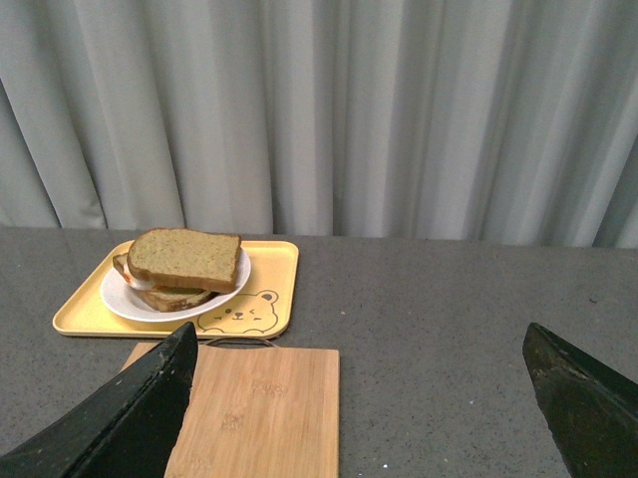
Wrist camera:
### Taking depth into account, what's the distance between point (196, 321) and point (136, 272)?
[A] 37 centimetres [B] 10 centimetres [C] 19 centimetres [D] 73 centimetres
B

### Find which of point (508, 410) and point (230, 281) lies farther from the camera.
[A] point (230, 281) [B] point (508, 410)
A

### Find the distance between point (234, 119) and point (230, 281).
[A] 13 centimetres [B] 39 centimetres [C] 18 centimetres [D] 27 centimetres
D

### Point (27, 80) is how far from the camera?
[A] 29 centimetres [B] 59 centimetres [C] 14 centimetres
B

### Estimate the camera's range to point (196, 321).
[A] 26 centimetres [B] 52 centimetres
B

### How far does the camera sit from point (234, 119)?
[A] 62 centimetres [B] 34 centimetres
A

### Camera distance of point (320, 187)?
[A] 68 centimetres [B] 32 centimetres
A

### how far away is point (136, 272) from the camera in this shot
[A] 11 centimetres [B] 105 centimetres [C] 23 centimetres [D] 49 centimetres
D

